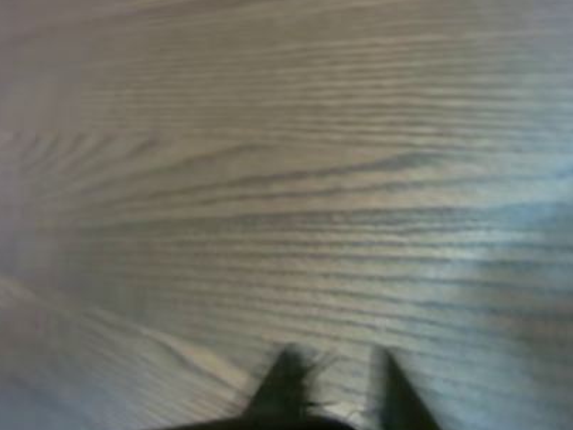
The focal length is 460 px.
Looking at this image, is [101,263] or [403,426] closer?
[403,426]

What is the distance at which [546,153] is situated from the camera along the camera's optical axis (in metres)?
0.171

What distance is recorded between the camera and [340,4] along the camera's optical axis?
234 mm

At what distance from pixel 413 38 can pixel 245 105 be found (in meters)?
0.104

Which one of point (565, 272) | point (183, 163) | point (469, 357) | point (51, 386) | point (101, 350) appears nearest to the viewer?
point (565, 272)

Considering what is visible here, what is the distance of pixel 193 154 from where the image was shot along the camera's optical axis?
29.1 cm

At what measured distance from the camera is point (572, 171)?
16.5cm

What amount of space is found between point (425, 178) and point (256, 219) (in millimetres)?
98

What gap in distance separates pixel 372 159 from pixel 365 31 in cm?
6.6

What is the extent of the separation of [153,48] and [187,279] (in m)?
0.158

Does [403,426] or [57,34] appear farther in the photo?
[57,34]

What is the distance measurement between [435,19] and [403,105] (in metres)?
0.042

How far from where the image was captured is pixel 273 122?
0.838 ft

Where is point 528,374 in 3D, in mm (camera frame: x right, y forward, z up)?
(96, 171, -63)

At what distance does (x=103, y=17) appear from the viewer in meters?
0.358

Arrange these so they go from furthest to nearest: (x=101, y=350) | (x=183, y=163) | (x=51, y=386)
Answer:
(x=51, y=386), (x=101, y=350), (x=183, y=163)

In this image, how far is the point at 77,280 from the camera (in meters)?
0.354

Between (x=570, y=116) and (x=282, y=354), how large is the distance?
0.176 metres

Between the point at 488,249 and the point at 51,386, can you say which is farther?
the point at 51,386

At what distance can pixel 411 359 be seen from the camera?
20.1 cm

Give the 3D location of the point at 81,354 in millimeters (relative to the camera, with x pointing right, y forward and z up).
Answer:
(-141, 344, -97)

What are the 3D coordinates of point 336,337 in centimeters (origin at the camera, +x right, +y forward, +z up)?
(2.5, 22.4, -6.0)

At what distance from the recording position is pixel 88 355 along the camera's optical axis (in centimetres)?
33.9
